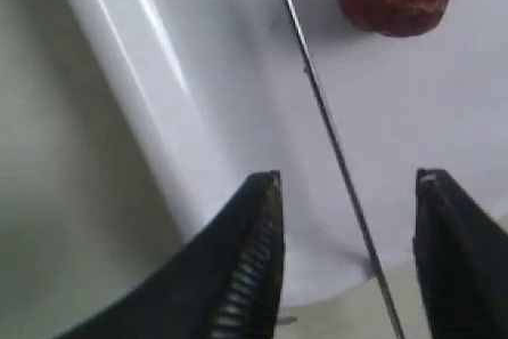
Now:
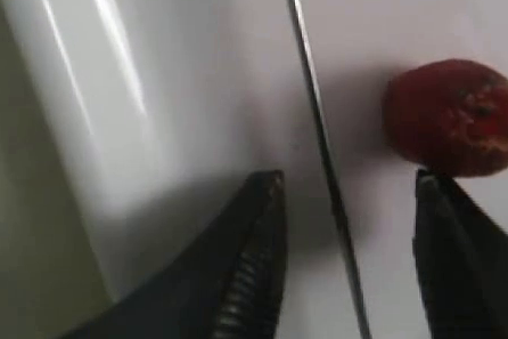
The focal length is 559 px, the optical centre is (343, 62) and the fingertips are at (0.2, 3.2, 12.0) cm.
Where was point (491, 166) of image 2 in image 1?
[420, 25]
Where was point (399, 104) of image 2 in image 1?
out of view
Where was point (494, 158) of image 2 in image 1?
[422, 18]
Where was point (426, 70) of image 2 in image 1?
out of view
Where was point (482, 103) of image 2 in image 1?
out of view
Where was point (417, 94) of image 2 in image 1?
out of view
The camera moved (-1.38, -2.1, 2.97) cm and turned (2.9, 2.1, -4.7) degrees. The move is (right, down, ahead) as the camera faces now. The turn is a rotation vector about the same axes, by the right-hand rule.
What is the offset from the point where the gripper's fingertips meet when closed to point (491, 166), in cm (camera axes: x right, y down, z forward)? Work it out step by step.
Match in image 1: (420, 25)
Lens distortion: small
Without the rotation = (420, 25) rotated by (-2.9, -2.1, 4.7) degrees = (401, 59)
Parallax in y = 59 - 166 = -107 px
Pixels from centre = 59 - 62 = -3 px
Depth = (focal length * move down - pixels from centre * move ahead) / parallax = (559 * (-2.1) - (-3) * 2.97) / (-107) = (-1173.9 - (-8.91)) / (-107) = -1164.99 / (-107) = 10.9 cm
Right of the camera = (x - centre x) * depth / focal length = (491 - 343) * 10.9 / 559 = 2.9 cm
Down from the camera = (y - centre y) * depth / focal length = (166 - 62) * 10.9 / 559 = 2.0 cm
Offset = (right, down, depth) - fingertips = (2.9, 2.0, 10.9) - (0.2, 3.2, 12.0) = (2.7, -1.2, -1.1) cm
Between the fingers? maybe
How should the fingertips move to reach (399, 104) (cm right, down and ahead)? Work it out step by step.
Match in image 1: out of view, so can't triangulate
Depth by eye ~ 11.7 cm
Right of the camera = (x - centre x) * depth / focal length = (399 - 343) * 11.7 / 559 = 1.2 cm
Down from the camera = (y - centre y) * depth / focal length = (104 - 62) * 11.7 / 559 = 0.9 cm
Offset = (right, down, depth) - fingertips = (1.2, 0.9, 11.7) - (0.2, 3.2, 12.0) = (1.0, -2.3, -0.3) cm
Between the fingers? no
